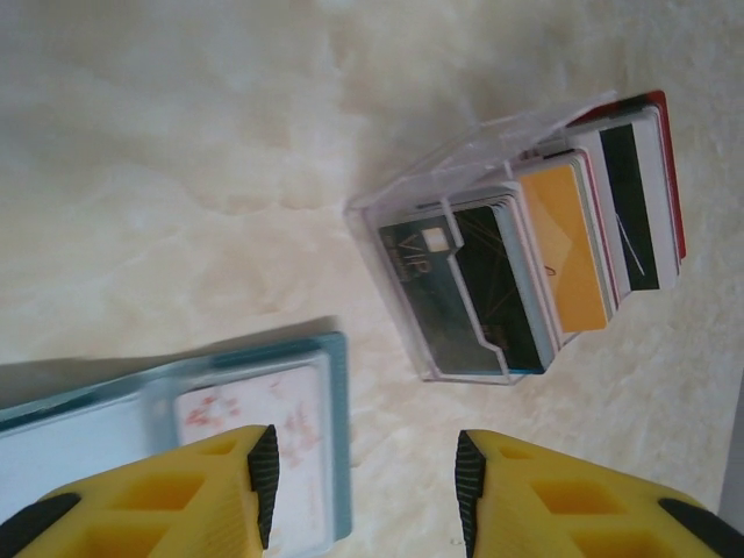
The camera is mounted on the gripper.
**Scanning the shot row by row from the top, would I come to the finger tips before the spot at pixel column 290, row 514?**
yes

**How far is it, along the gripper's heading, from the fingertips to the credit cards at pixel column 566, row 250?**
11.8 cm

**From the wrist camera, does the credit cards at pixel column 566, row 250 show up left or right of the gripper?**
right

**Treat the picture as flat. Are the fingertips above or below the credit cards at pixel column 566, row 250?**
below

